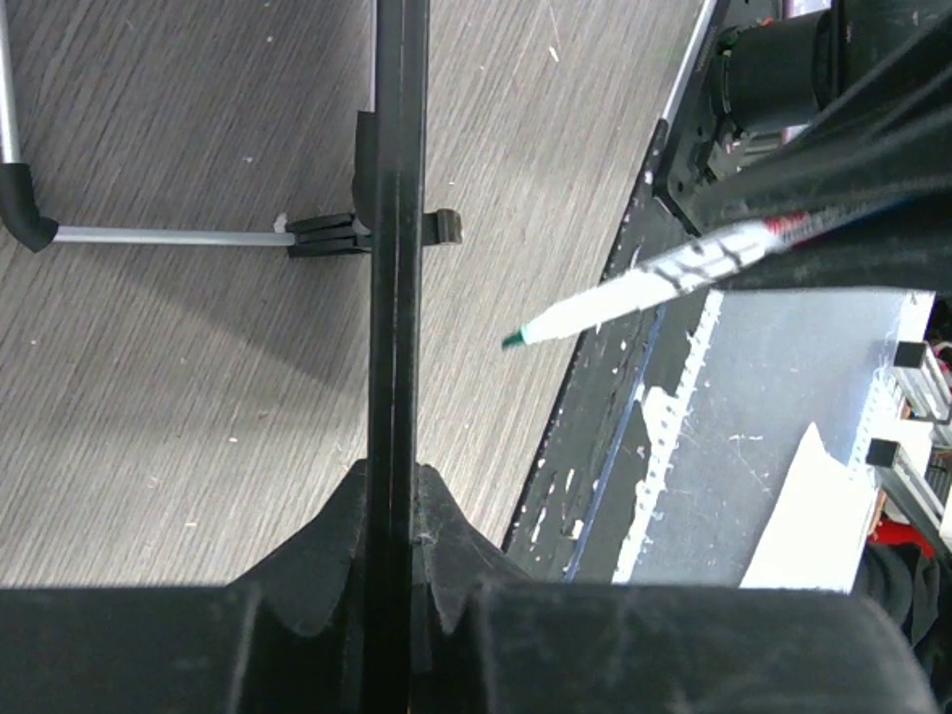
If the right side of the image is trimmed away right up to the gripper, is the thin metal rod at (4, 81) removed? No.
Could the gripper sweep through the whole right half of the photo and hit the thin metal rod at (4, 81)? No.
